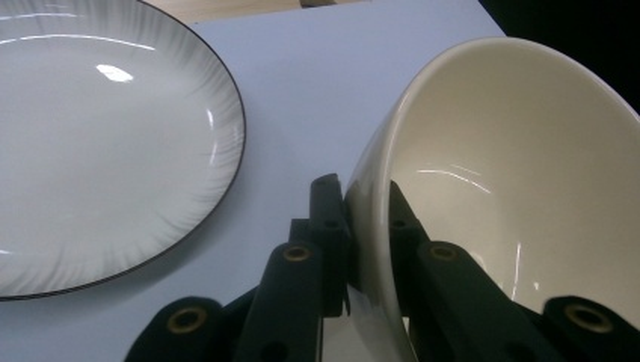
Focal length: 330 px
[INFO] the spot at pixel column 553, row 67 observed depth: 0.095 metres.
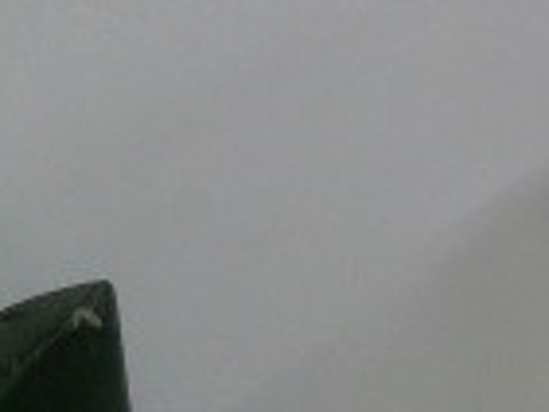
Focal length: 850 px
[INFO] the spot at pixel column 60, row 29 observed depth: 0.250 metres.
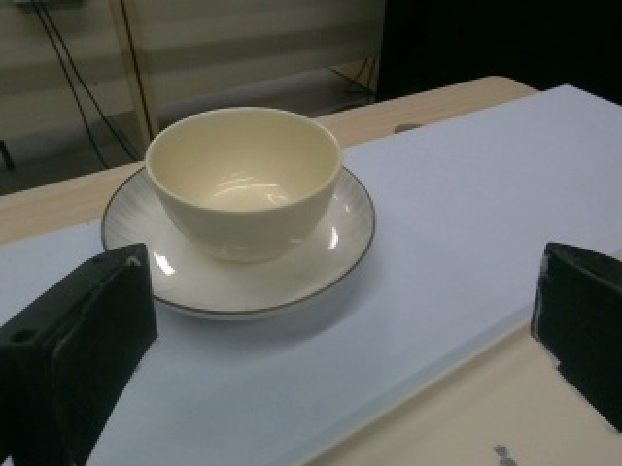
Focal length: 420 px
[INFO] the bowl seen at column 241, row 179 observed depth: 0.336 metres.
